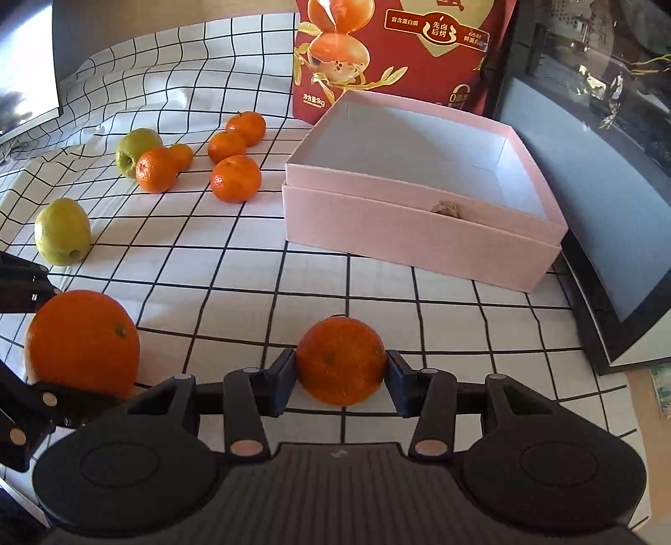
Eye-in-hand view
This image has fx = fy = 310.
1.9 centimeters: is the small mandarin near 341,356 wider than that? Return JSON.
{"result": true}

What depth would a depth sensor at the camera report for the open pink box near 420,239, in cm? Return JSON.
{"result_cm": 20.4}

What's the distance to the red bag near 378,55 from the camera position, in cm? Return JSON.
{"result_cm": 28.1}

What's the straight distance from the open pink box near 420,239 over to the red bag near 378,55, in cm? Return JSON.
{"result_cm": 23.8}

